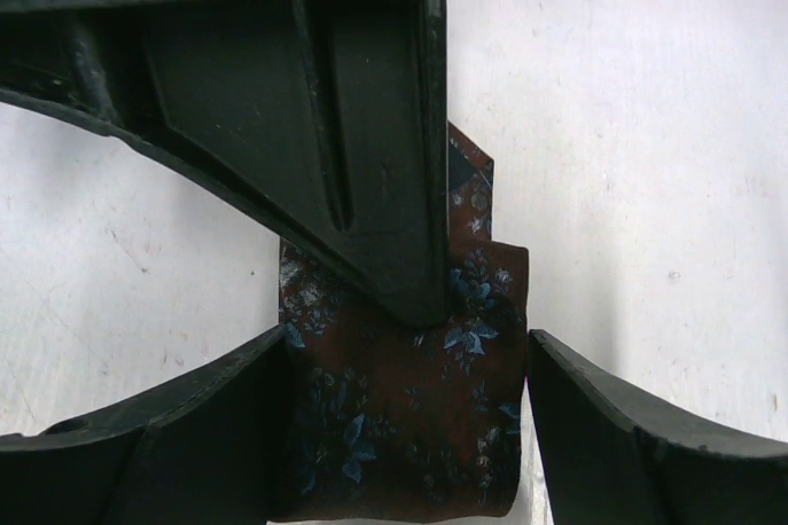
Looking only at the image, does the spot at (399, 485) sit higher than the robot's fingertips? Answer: no
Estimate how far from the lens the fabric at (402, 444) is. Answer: approx. 11.7 centimetres
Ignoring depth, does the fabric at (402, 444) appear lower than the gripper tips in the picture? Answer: yes
